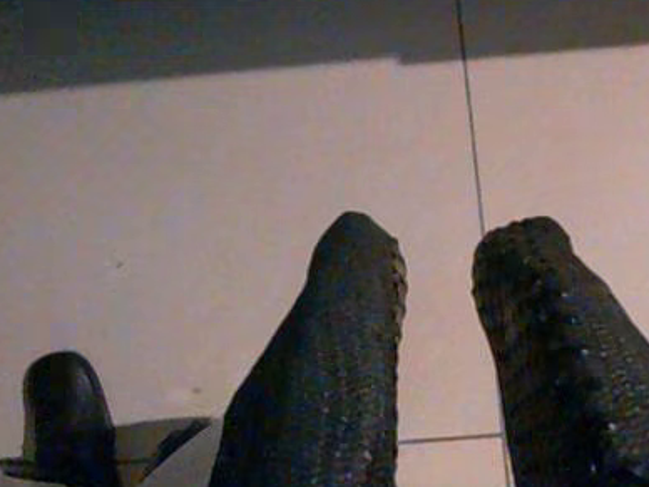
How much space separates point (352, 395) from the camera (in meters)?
0.065

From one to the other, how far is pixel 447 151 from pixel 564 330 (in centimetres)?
60.4

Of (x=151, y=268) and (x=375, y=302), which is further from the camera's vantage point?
(x=151, y=268)

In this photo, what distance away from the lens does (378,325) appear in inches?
2.92

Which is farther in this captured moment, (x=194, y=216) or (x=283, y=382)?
(x=194, y=216)

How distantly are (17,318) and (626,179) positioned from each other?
621 millimetres

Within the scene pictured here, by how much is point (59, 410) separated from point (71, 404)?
0.040ft

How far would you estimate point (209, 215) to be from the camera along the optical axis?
685 mm

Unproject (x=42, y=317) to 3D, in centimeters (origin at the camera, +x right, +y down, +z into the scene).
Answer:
(-27.7, 7.1, 70.3)

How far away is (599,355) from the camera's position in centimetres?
6.5

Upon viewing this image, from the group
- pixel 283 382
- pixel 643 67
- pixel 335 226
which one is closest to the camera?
pixel 283 382

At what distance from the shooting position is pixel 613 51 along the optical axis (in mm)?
641

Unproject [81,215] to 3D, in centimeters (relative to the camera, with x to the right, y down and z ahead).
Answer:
(-24.5, -3.0, 70.6)

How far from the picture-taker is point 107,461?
67.2 cm

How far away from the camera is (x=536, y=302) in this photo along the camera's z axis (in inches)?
2.93

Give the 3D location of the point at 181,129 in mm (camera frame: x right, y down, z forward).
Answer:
(-147, -118, 699)

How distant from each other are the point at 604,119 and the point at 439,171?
176 millimetres

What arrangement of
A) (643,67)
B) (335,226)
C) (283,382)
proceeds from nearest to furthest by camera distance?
1. (283,382)
2. (335,226)
3. (643,67)

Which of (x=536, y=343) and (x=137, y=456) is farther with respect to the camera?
(x=137, y=456)

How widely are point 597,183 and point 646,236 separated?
2.78 inches

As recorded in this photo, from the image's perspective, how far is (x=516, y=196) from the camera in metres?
0.645

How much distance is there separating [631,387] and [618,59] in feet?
2.191

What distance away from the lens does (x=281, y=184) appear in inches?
26.67
